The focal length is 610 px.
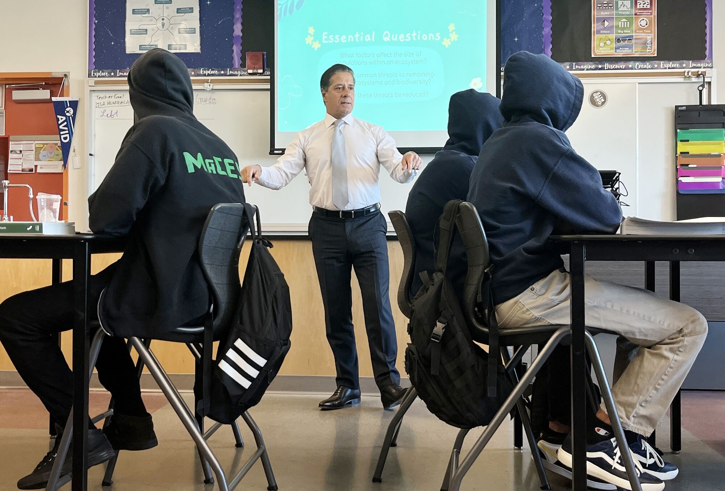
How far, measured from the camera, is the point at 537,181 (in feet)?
5.14

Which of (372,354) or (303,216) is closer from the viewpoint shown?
(372,354)

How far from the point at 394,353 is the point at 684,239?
6.14 ft

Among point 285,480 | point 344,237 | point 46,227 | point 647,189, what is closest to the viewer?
point 46,227

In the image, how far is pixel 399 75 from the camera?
3.65m

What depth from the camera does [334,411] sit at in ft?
9.79

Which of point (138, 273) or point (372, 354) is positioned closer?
point (138, 273)

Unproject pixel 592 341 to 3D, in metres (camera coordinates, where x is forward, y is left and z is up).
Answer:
(1.45, -0.54, -0.23)

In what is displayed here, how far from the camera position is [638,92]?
142 inches

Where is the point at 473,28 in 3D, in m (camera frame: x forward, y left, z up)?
(3.58, -0.65, 1.27)

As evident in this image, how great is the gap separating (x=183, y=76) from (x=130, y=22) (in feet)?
7.57

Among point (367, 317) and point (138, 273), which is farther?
point (367, 317)

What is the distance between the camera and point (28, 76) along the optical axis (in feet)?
12.5

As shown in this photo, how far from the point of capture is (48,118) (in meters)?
3.87

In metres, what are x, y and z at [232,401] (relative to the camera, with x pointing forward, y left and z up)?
(1.62, 0.34, -0.41)

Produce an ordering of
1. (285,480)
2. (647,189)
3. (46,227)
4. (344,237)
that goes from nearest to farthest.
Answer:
1. (46,227)
2. (285,480)
3. (344,237)
4. (647,189)

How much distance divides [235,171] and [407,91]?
2001mm

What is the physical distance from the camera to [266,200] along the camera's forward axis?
3.70 metres

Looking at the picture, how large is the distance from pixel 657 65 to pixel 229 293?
10.1 ft

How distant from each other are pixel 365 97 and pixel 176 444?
2224 mm

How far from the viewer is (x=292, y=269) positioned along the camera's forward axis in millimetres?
3629

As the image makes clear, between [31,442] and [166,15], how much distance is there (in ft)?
8.50

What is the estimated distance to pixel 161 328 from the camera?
1615mm
